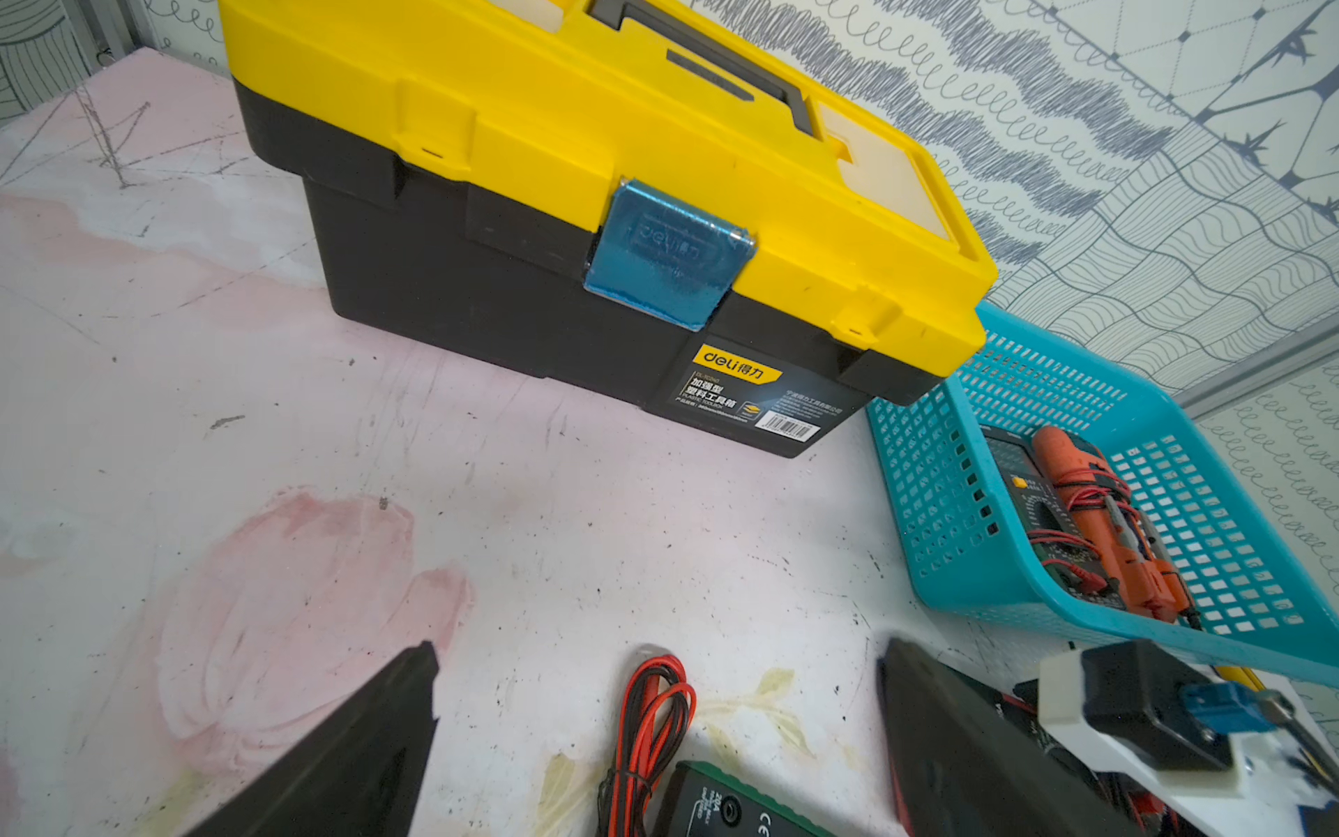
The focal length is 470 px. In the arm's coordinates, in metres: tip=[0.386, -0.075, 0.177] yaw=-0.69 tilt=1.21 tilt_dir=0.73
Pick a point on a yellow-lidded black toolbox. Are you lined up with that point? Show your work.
Yellow-lidded black toolbox: pixel (602, 204)
Spot straight below the gripper: (532, 762)
Offset right in the image ≈ -0.025 m, ignoring height (the point only appears right of the landing spot because of the viewpoint)
Offset up in the image ≈ 0.166 m
Image right, in the arm's axes = (cos(yaw), sin(yaw)) = (cos(-0.69), sin(-0.69)) = (0.771, -0.637)
Image up, in the arm's axes = (-sin(yaw), cos(yaw)) = (0.637, 0.771)
Move = offset right * image right + offset up * image up = -0.025 * (0.771, -0.637) + 0.166 * (0.637, 0.771) = (0.086, 0.144) m
Target = tip + move = (0.386, -0.075) + (0.086, 0.144) = (0.472, 0.069) m
Length of the move = sqrt(0.086^2 + 0.144^2) = 0.168 m
Lined up (within 0.02 m)? 0.168 >= 0.02, so no
